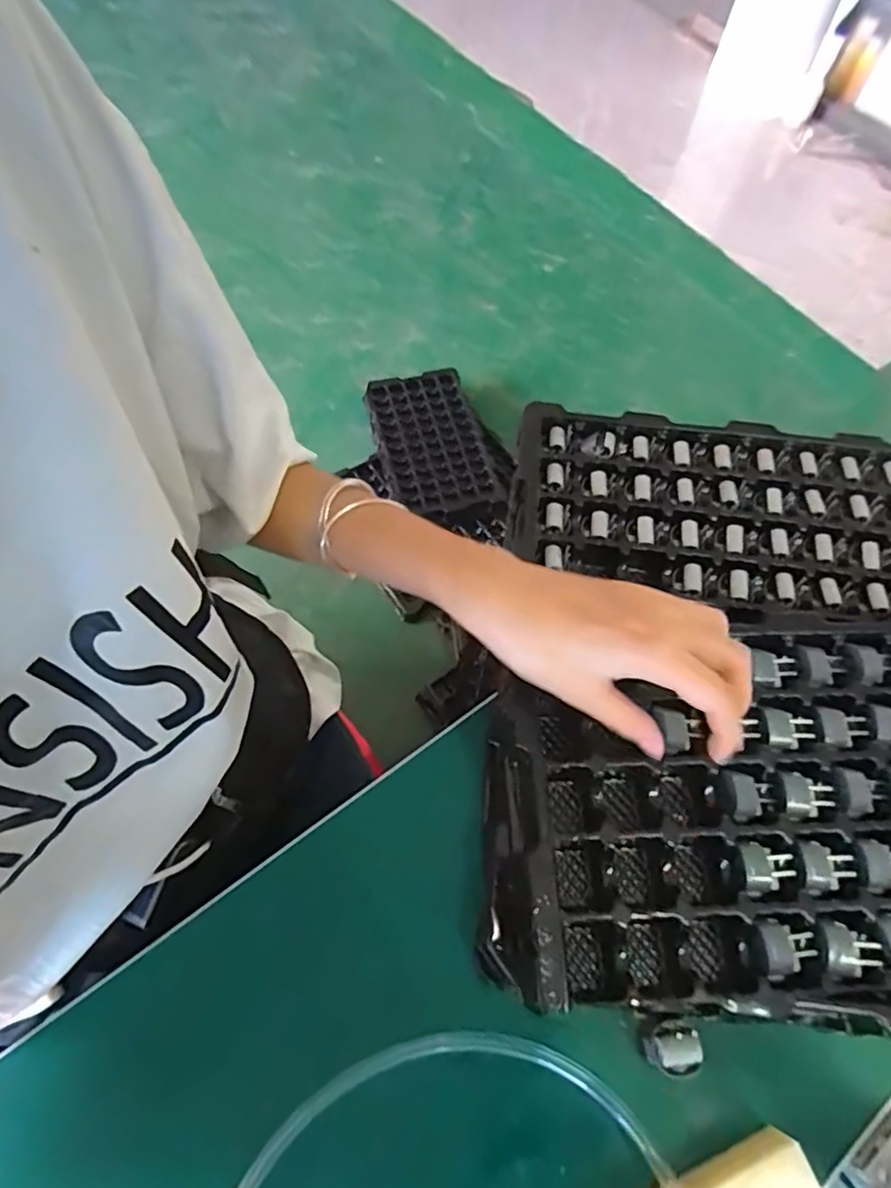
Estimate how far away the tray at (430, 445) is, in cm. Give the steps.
Opposite edges: (439, 369), (439, 521)
True size ~ 32.5 cm
Apparent size = 521 - 369 = 152 px
Focal length ~ 630 px
Depth = focal length * true size / apparent size = 630 * 32.5 / 152 = 134.7 cm
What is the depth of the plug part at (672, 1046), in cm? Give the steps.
Opposite edges: (641, 1049), (703, 1049)
True size ~ 3.2 cm
Apparent size = 703 - 641 = 62 px
Depth = focal length * true size / apparent size = 630 * 3.2 / 62 = 32.5 cm
